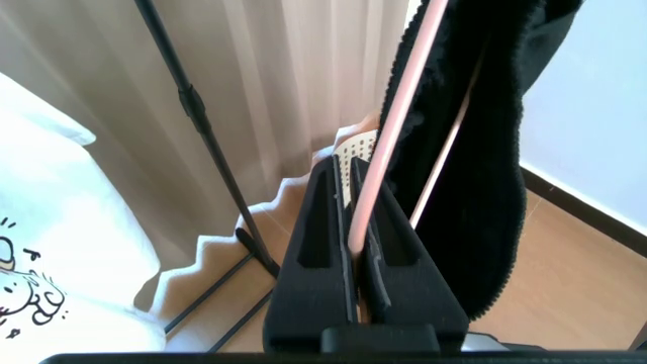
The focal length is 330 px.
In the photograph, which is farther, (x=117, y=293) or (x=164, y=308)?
(x=164, y=308)

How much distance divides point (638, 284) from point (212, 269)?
154.7cm

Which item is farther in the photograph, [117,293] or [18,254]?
[117,293]

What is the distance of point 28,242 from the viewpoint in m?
0.535

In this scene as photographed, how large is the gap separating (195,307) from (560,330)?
4.153ft

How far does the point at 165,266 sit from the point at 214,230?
22.0cm

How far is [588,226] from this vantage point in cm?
128.3

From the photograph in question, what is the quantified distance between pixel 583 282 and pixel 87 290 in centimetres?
151.0

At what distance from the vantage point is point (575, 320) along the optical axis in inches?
42.90

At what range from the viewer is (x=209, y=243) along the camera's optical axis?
54.13 inches

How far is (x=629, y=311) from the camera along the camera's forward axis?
3.598 ft

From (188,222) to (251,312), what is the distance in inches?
15.75

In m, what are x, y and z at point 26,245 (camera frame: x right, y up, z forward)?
(-0.475, -0.103, 0.532)

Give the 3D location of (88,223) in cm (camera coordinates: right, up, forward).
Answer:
(-45.6, -8.3, 64.8)

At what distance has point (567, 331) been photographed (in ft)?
3.518

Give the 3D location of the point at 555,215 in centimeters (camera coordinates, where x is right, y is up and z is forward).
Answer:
(95.8, -13.8, 132.3)

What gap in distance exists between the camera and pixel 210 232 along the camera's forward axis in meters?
1.309

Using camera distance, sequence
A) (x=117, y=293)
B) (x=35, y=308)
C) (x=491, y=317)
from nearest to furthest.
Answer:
(x=35, y=308), (x=117, y=293), (x=491, y=317)

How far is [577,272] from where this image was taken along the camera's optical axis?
3.878ft

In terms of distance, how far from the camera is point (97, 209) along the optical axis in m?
0.662

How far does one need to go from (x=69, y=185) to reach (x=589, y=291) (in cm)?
154.9

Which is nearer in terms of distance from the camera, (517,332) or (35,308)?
(35,308)

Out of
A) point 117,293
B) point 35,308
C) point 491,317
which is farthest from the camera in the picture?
point 491,317
